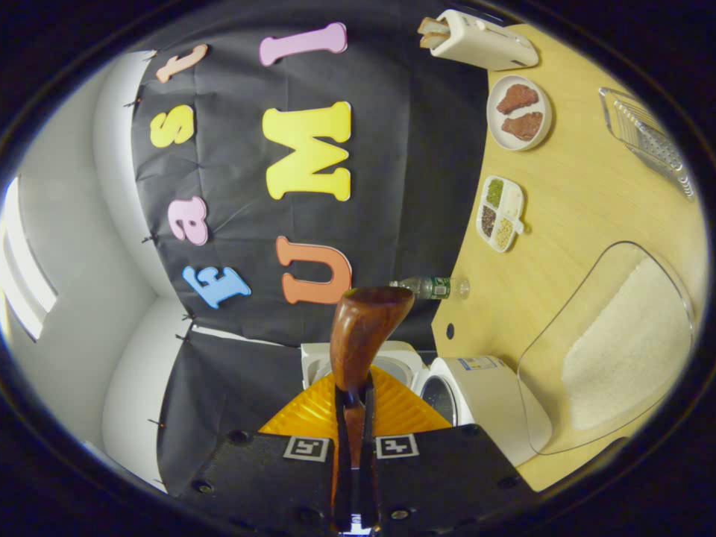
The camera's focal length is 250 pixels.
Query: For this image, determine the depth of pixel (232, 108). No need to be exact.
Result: 515 millimetres.
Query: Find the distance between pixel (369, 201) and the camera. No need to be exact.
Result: 683 millimetres.
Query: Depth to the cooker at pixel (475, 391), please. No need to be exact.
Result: 248 millimetres.
